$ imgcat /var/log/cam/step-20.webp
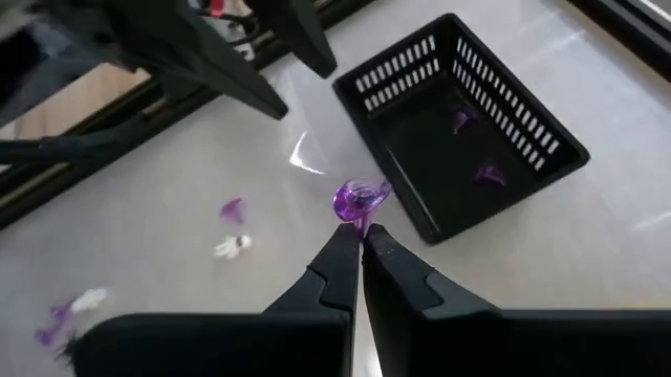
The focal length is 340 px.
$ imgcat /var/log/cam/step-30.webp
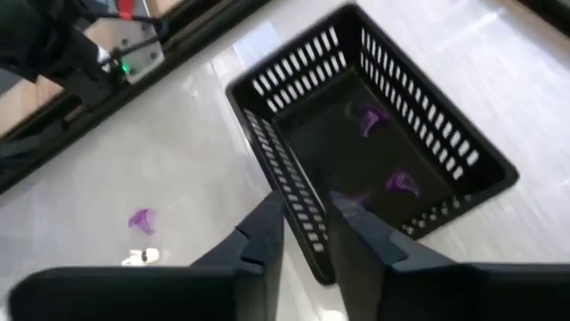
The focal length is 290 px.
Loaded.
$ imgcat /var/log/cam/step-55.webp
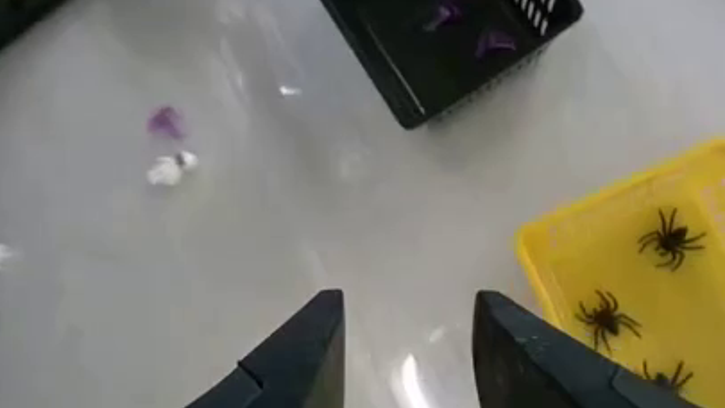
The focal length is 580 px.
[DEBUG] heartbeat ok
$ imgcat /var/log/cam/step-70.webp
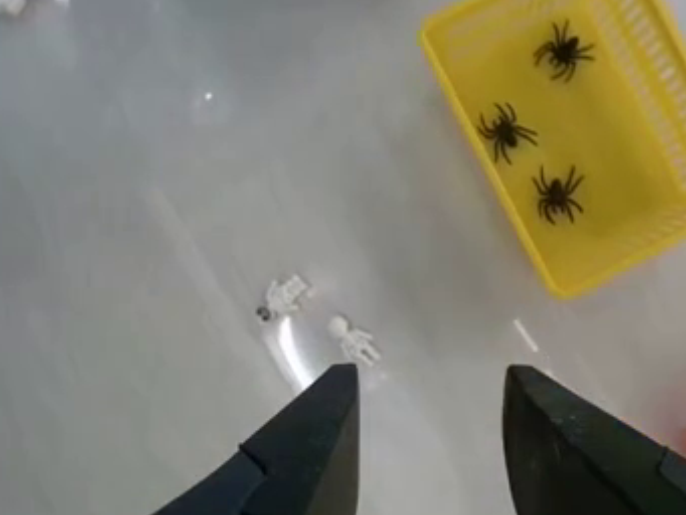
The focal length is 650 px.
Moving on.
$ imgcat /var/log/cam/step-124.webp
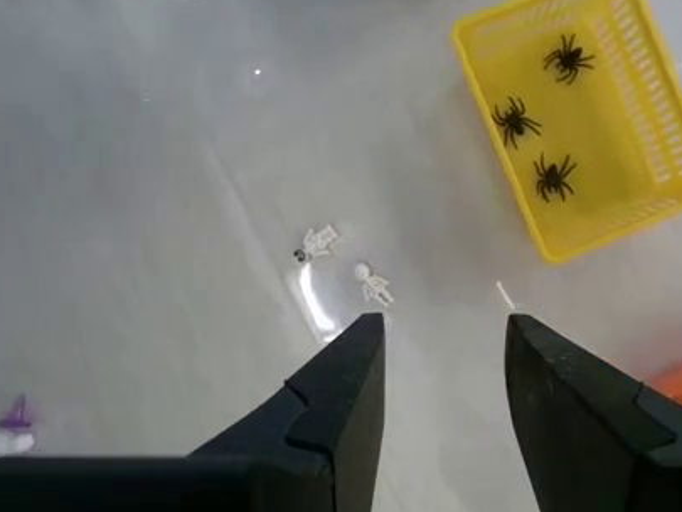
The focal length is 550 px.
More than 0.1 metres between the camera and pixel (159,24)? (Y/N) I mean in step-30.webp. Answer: Y
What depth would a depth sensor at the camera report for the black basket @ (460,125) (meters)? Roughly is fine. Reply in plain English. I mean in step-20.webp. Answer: Its depth is about 0.29 metres.
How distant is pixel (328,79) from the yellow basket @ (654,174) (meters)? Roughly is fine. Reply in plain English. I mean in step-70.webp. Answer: approx 0.19 metres
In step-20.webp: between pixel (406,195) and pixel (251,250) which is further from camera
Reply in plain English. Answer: Pixel (251,250) sits farther back.
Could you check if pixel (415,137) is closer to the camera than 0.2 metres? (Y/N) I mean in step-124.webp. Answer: N
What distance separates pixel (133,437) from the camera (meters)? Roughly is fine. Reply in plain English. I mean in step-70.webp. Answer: Depth: 0.38 metres.
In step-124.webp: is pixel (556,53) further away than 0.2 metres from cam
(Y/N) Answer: Y
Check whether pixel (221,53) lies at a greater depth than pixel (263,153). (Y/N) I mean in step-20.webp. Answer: N
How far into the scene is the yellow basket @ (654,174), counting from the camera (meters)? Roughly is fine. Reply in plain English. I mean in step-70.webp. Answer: Roughly 0.36 metres from the viewpoint.
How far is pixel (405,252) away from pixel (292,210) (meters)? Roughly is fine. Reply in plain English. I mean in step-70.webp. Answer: approx 0.07 metres
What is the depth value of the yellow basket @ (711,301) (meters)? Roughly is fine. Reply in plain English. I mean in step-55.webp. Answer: It's about 0.31 metres away.
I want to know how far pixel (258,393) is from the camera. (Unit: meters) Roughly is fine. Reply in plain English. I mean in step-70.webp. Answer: I'd say 0.38 metres.
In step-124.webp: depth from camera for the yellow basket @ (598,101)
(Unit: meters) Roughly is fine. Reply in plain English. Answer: Somewhere near 0.35 metres.
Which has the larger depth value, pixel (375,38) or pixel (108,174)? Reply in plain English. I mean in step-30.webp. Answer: Pixel (108,174), by depth.
